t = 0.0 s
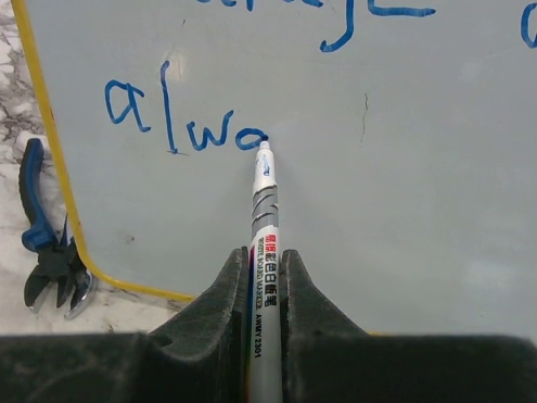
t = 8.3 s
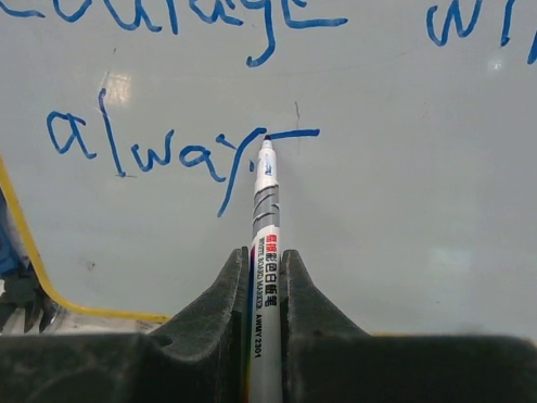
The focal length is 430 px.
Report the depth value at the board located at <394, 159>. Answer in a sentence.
The camera sees the board located at <394, 159> at a depth of 19.2 centimetres.

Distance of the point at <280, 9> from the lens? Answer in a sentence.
The depth of the point at <280, 9> is 16.4 centimetres.

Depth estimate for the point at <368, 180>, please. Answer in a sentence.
Along the camera's viewing axis, the point at <368, 180> is 20.0 centimetres out.

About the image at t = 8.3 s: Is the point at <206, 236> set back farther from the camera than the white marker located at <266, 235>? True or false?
true

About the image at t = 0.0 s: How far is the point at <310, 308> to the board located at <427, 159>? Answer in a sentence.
The 3D distance between the point at <310, 308> and the board located at <427, 159> comes to 11.6 centimetres.

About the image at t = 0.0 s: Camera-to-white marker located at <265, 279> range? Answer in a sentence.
Seen from the camera, the white marker located at <265, 279> lies at a depth of 12.6 centimetres.

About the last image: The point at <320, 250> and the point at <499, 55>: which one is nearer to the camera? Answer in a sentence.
Between the point at <320, 250> and the point at <499, 55>, the lens is nearest to the point at <499, 55>.

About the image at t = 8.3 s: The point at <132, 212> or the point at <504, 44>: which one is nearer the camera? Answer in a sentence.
Out of the point at <132, 212> and the point at <504, 44>, closest to the camera is the point at <504, 44>.

